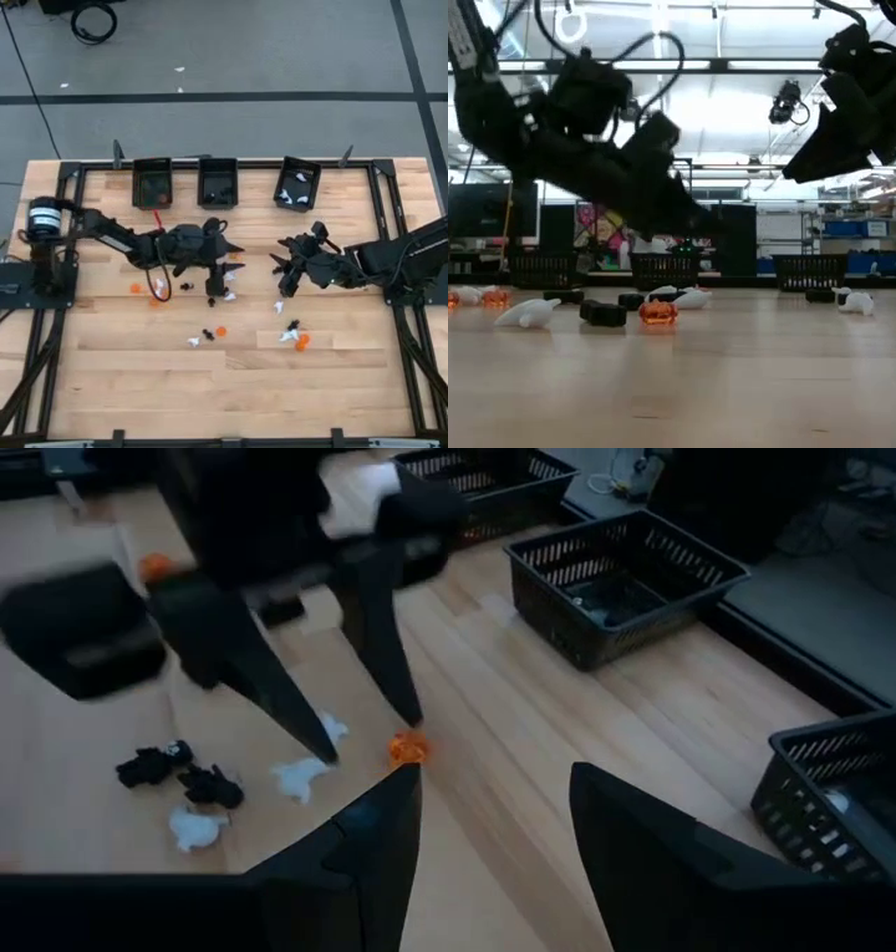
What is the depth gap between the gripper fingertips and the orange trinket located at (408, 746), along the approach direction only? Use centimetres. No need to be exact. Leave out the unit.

15

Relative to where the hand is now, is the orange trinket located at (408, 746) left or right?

left

